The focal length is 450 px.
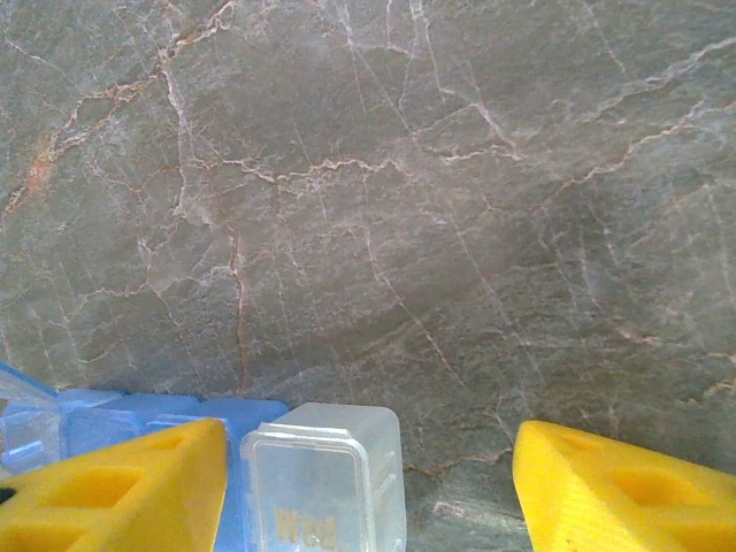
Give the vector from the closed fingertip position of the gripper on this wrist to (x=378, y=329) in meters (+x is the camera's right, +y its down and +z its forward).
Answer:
(0.001, -0.022, 0.010)

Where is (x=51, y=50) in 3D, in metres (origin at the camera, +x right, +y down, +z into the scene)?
(-0.101, -0.070, 0.140)

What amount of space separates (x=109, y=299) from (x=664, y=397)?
146mm

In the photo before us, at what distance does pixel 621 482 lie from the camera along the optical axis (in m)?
0.07

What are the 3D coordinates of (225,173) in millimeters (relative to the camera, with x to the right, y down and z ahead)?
(-38, -26, 117)

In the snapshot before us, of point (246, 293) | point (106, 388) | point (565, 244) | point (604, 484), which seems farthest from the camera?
point (106, 388)

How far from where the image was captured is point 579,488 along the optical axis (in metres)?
0.07

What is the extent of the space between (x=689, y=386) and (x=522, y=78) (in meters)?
0.07

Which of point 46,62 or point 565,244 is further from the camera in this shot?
point 46,62

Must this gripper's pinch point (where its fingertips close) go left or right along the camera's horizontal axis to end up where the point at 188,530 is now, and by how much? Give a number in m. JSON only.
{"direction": "left", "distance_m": 0.031}

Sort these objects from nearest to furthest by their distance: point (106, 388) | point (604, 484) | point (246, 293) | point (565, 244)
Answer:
point (604, 484) < point (565, 244) < point (246, 293) < point (106, 388)

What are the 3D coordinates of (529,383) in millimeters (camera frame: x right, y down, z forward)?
(32, 23, 92)

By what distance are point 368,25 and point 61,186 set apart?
0.11 metres

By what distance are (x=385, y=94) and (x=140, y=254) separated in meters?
0.09

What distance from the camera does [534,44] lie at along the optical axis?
0.285ft

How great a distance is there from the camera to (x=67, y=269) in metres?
0.14

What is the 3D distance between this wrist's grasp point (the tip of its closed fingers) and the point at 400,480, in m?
0.01

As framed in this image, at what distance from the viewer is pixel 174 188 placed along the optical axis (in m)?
0.12

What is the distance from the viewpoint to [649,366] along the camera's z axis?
8.3 centimetres

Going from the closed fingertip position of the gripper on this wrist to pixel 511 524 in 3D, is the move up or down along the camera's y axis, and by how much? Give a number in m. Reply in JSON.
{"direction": "down", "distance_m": 0.019}

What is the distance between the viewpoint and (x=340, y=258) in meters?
0.11

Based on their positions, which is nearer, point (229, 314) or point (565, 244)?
point (565, 244)

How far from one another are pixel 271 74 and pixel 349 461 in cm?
9.0

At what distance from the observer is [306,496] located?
0.289 feet

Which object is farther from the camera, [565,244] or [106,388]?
[106,388]

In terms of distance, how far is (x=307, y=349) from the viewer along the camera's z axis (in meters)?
0.11

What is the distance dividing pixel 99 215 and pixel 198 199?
0.04m
